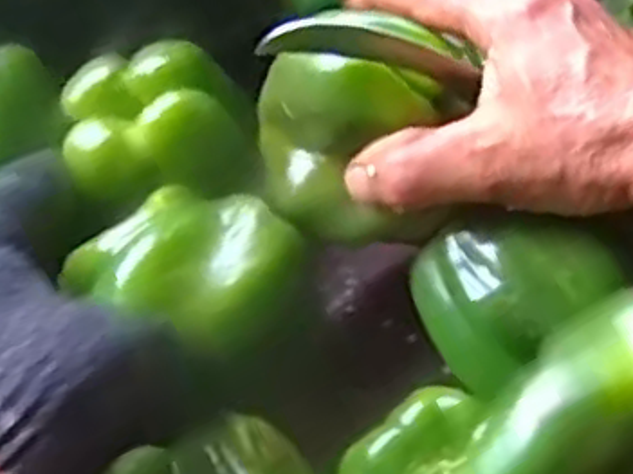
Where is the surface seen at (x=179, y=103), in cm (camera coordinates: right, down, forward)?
(-5.1, -5.2, 41.7)

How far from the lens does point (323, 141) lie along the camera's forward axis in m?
0.401

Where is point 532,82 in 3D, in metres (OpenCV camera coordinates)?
(0.075, -0.054, 0.353)

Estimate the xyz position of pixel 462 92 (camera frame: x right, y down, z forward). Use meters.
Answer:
(0.055, -0.054, 0.383)

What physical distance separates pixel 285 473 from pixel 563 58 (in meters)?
0.174

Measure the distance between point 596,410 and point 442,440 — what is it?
0.339 ft

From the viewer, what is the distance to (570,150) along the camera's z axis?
0.346 metres

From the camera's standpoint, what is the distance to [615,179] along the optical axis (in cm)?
34.2

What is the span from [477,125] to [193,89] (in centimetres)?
12.4

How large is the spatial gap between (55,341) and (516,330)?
0.506 feet

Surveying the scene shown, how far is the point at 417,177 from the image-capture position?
36.8cm

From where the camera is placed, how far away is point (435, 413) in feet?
1.166

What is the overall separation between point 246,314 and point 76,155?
9.3 cm

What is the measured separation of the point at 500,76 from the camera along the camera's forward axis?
368 millimetres

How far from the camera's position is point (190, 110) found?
0.420 m

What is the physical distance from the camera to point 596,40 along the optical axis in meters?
0.359

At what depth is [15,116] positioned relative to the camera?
1.492ft

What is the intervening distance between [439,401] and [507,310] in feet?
0.137
